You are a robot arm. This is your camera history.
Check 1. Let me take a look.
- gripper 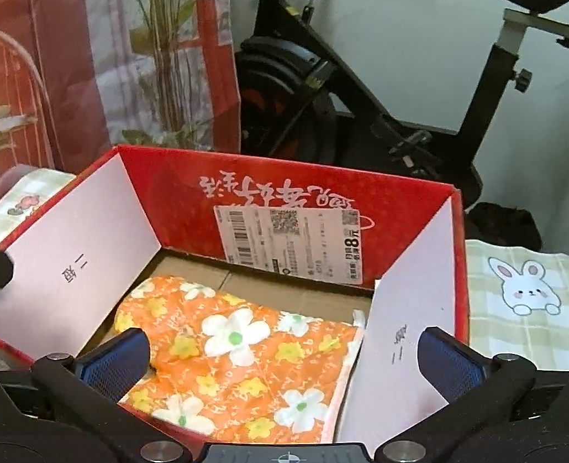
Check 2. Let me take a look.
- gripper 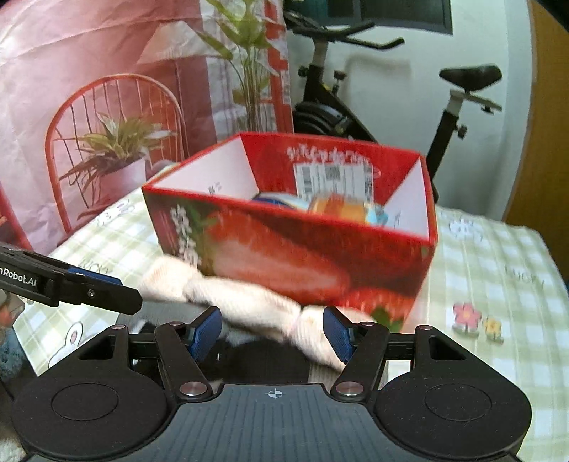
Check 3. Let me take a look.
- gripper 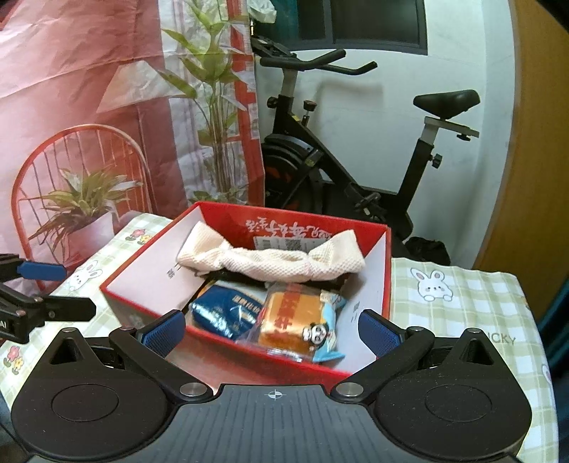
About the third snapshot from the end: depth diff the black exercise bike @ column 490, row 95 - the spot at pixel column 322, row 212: 46.0 cm.
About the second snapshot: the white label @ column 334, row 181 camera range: 40.8 cm.
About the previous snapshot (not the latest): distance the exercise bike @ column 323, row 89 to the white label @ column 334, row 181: 81.1 cm.
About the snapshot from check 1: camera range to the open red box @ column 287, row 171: 32.8 cm.
